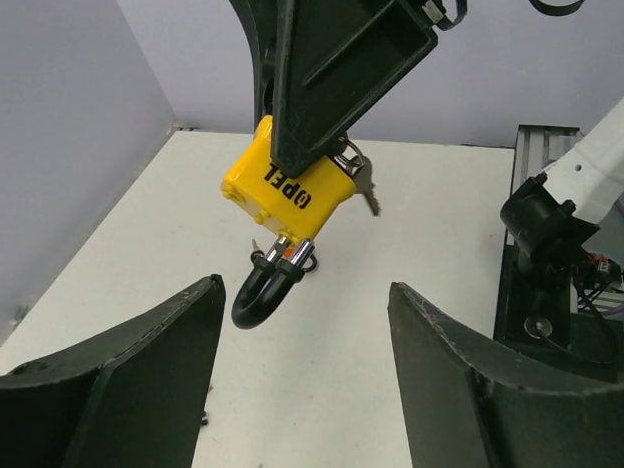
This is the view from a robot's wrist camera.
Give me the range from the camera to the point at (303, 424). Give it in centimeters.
49.8 centimeters.

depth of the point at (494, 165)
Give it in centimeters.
70.2 centimeters.

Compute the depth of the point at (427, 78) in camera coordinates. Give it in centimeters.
73.1 centimeters.

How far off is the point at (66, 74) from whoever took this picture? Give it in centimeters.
75.1 centimeters.

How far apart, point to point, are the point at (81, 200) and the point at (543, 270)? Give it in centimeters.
77.7 centimeters.

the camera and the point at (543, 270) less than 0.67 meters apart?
Yep.

